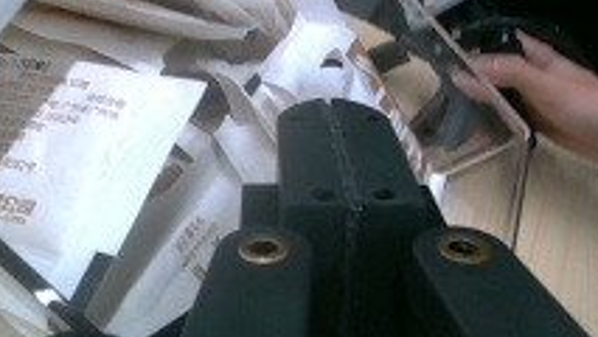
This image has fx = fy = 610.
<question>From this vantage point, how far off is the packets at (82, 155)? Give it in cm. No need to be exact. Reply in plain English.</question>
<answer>Its depth is about 11 centimeters.</answer>
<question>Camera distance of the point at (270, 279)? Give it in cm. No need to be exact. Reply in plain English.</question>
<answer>I'd say 7 centimeters.</answer>
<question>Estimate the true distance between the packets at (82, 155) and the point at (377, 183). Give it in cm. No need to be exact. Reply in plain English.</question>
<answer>Close to 5 centimeters.</answer>
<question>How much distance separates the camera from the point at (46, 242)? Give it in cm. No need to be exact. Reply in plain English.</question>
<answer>That's 10 centimeters.</answer>
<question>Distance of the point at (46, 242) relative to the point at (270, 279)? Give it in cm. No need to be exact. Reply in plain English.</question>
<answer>It comes to 5 centimeters.</answer>
